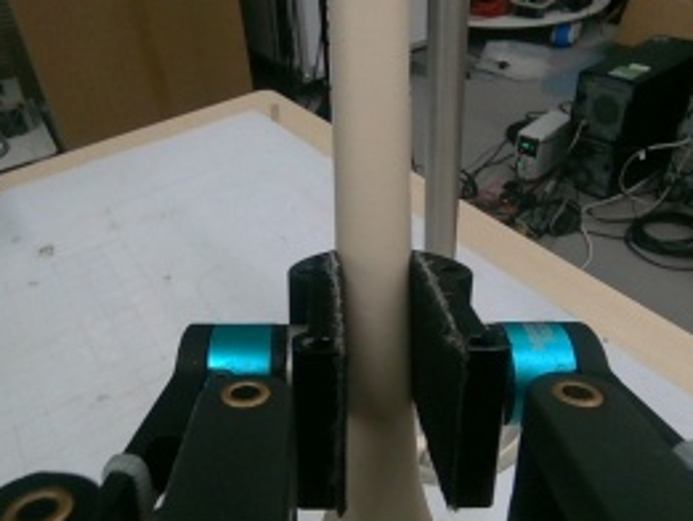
The z-distance from the camera to the handle at pixel (370, 163) is 96 millimetres.
The camera sees the spot at pixel (200, 128) at a depth of 803 millimetres.
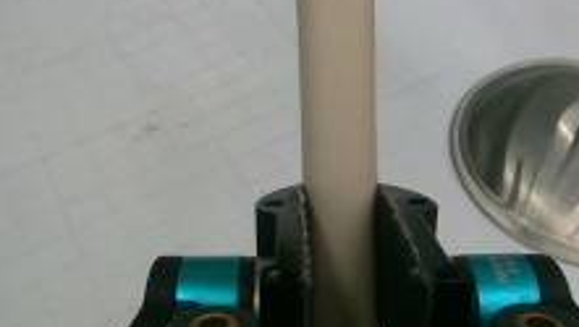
The z-distance from the camera to the slotted spoon at pixel (336, 98) is 97 millimetres.
The camera sees the spot at pixel (554, 176) at a depth of 302 millimetres.
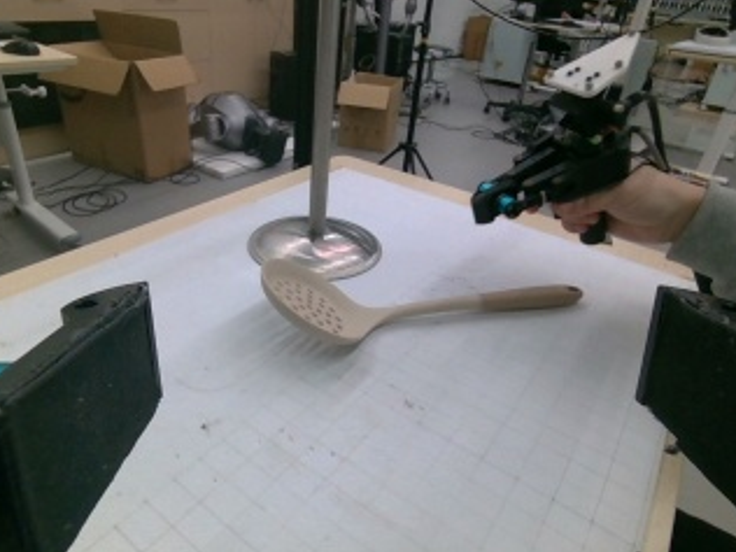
The z-distance from the camera to the spoon at pixel (320, 303) is 436 millimetres.
The camera sees the spot at pixel (147, 168) at a depth of 2184 millimetres.
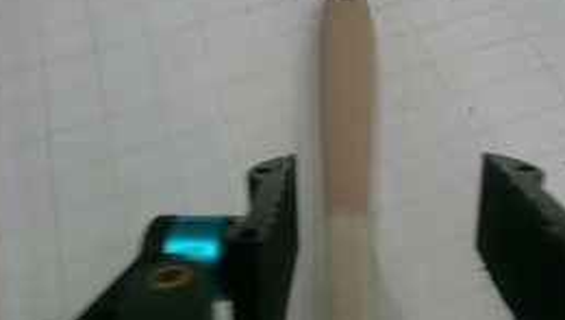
The z-distance from the camera to the slotted spoon at pixel (348, 164) is 172 millimetres.
The camera sees the spot at pixel (72, 242) at a depth of 185 millimetres.
